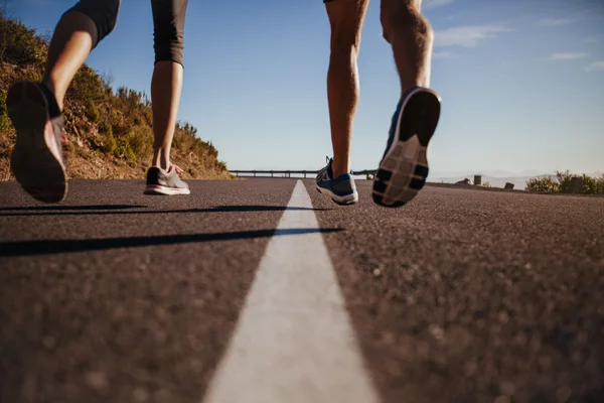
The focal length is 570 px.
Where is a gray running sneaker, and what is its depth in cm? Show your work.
Pixel: (37, 141)
Opposite edges: (27, 81), (48, 203)
Span in the image = √((48 − 27)² + (203 − 81)²) = 124 px
True span ≈ 25.5 cm
Distance from the camera = focal length × true span ÷ span in the image = 570 × 25.5 ÷ 124 = 117.2 cm
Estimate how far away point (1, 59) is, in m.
1.63
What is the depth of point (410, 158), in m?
1.17
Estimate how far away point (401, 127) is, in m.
1.17
